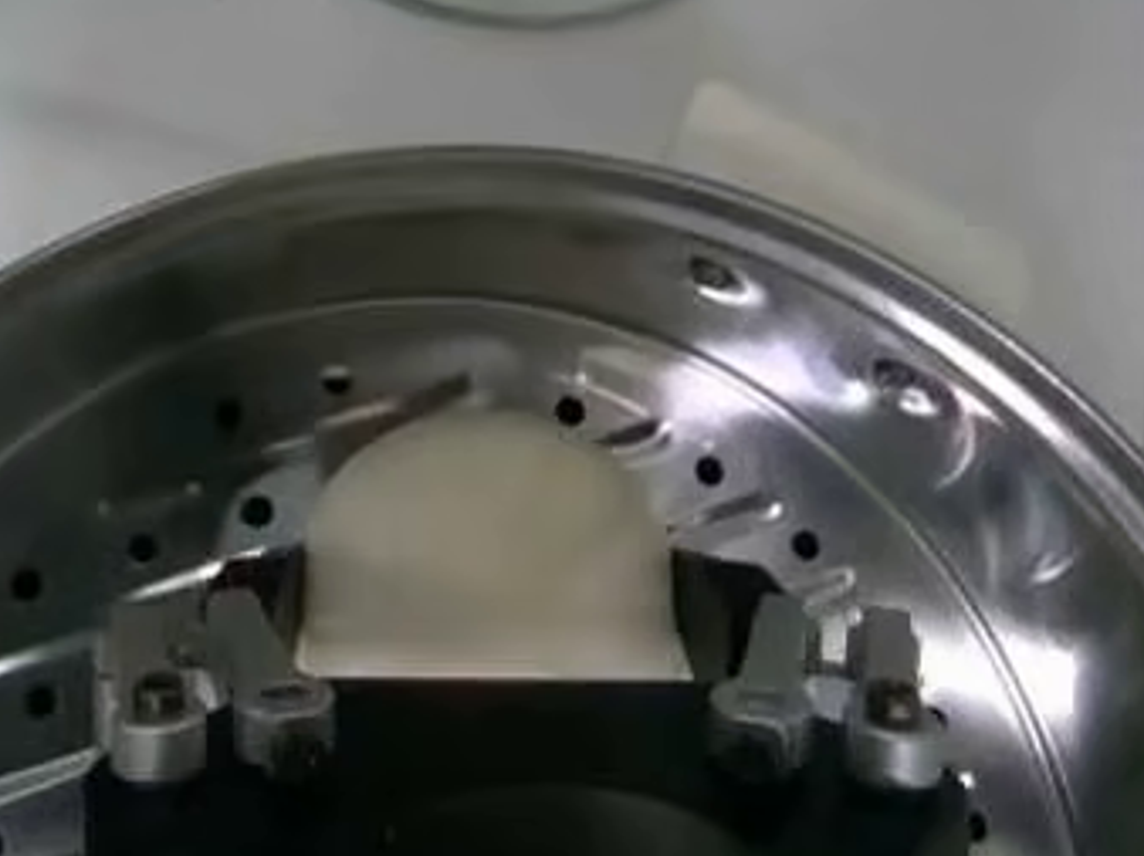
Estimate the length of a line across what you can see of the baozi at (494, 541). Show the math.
Physical size: about 7.7 cm
Edges: (306, 541), (668, 541)
Size in pixels = 668 - 306 = 362 px
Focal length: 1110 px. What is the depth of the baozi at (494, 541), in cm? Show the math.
Distance from the camera = focal length * physical size / size in pixels = 1110 * 7.7 / 362 = 23.6 cm
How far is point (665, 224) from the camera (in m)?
0.20
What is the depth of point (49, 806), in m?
0.22
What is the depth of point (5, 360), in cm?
18.6
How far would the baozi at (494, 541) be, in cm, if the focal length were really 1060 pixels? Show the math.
Distance from the camera = focal length * physical size / size in pixels = 1060 * 7.7 / 362 = 22.5 cm
